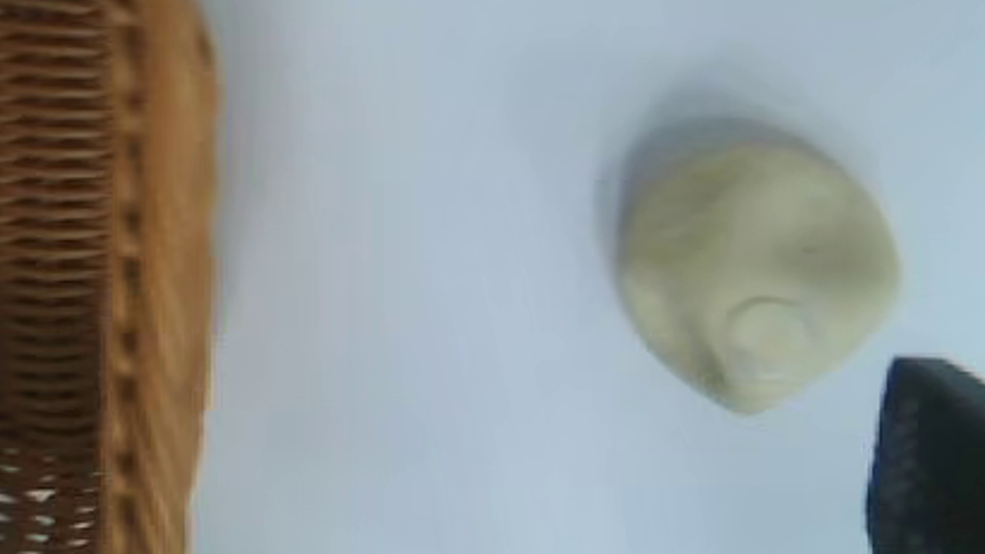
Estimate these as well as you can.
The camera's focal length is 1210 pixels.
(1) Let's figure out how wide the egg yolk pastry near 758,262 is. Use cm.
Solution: It's about 6.1 cm across.
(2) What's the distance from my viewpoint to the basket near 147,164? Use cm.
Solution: It's roughly 21.8 cm from the lens.
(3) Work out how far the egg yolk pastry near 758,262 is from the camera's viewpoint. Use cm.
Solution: The camera is 25.7 cm from the egg yolk pastry near 758,262.
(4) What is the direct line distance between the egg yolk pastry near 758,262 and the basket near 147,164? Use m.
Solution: approx 0.128 m
